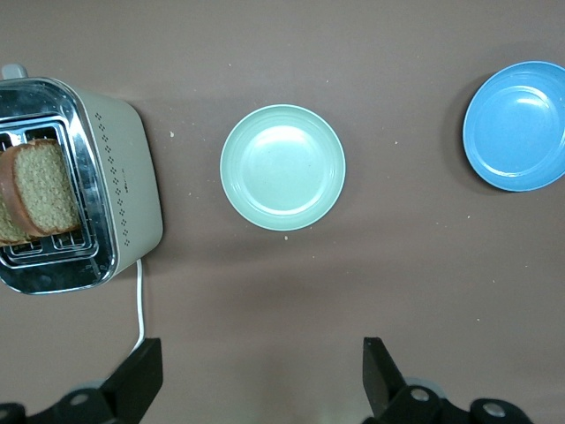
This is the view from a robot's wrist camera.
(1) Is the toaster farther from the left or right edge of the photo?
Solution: right
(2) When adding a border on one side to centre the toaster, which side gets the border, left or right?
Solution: left
